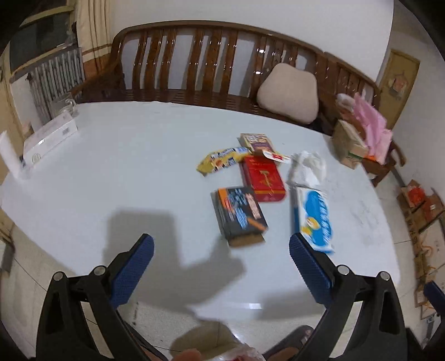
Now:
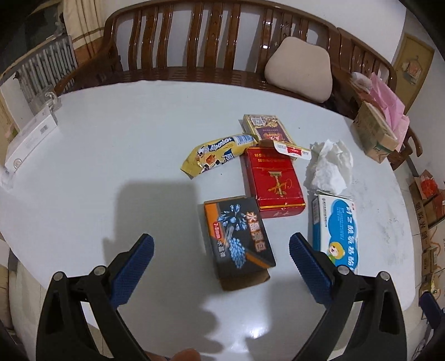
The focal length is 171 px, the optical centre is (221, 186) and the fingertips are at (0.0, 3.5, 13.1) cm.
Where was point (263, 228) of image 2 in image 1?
[258, 205]
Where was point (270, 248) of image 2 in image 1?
[264, 217]
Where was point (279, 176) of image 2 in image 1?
[267, 173]
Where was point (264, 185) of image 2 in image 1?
[256, 178]
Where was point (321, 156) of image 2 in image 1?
[298, 162]
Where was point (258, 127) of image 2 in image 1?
[251, 142]
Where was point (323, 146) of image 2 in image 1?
[300, 156]
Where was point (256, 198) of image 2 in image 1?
[252, 187]
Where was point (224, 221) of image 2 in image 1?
[231, 198]
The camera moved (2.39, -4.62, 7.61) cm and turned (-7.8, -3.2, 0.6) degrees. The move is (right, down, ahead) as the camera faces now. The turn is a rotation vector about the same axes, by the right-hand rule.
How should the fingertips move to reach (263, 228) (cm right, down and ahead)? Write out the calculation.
Match in image 1: (258, 205)
Lens distortion: small
With the camera's turn undone = (258, 205) rotated by (7.8, 3.2, -0.6) degrees = (268, 181)
Shift in y = 181 - 228 = -47 px
Pixels from centre = 181 - 186 = -5 px
Depth = (focal length * move down - pixels from centre * move ahead) / shift = (171 * (-4.62) - (-5) * 7.61) / (-47) = (-790.02 - (-38.05)) / (-47) = -751.97 / (-47) = 16.0 cm
Right of the camera ~ 4.2 cm
Down from the camera ~ 4.0 cm
From the fingertips = (right, down, depth) - fingertips = (4.2, 4.0, 16.0) - (0.0, 3.5, 13.1) = (4.2, 0.5, 2.9) cm
Would closing now pinch that exact spot? no
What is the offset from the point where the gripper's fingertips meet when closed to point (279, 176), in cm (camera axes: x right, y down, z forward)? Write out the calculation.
Match in image 1: (267, 173)
Lens distortion: small
With the camera's turn undone = (267, 173) rotated by (7.8, 3.2, -0.6) degrees = (278, 148)
Shift in y = 148 - 176 = -28 px
Pixels from centre = 148 - 186 = -38 px
Depth = (focal length * move down - pixels from centre * move ahead) / shift = (171 * (-4.62) - (-38) * 7.61) / (-28) = (-790.02 - (-289.18)) / (-28) = -500.84 / (-28) = 17.9 cm
Right of the camera ~ 6.4 cm
Down from the camera ~ -1.2 cm
From the fingertips = (right, down, depth) - fingertips = (6.4, -1.2, 17.9) - (0.0, 3.5, 13.1) = (6.4, -4.7, 4.8) cm
Would closing now pinch that exact spot? no
